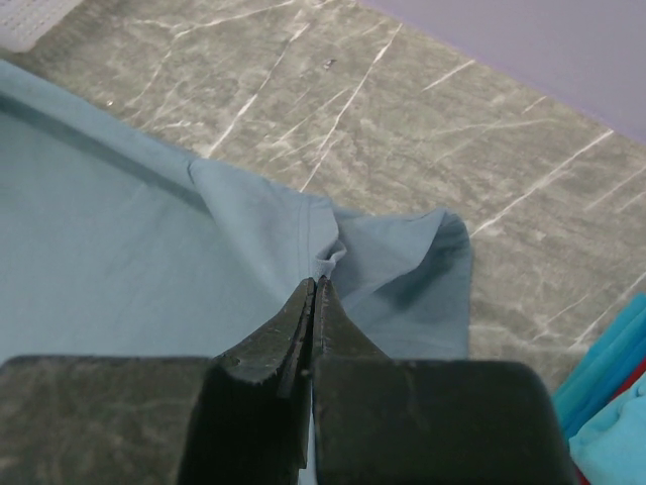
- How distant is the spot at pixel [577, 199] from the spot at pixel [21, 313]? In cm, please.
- Roughly 52.7 centimeters
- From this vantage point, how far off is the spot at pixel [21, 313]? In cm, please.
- Roughly 37.4 centimeters
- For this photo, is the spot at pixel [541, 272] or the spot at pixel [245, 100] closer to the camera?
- The spot at pixel [541, 272]
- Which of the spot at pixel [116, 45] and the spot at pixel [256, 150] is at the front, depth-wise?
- The spot at pixel [256, 150]
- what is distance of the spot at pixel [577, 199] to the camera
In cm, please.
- Roughly 35.2 centimeters
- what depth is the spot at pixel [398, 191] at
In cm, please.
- Roughly 37.4 centimeters
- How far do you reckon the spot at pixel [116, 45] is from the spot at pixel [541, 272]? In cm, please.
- Roughly 53.3 centimeters
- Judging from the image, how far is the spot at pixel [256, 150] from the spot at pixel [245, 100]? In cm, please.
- Roughly 6.6 centimeters
